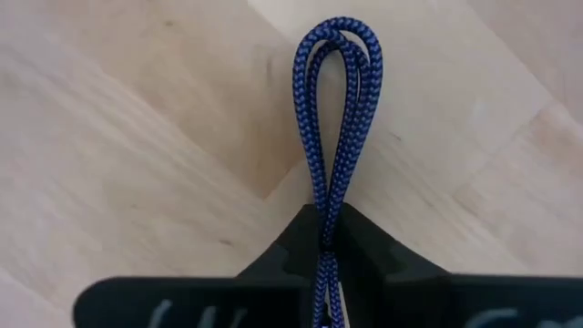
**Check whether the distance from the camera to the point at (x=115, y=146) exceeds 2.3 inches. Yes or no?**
Yes.

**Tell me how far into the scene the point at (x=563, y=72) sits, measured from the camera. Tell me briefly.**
Estimated at 3.6 inches.

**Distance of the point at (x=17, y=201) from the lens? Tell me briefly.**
4.2 inches or so.

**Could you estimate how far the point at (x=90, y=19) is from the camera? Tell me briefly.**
The point at (x=90, y=19) sits about 3.6 inches away.

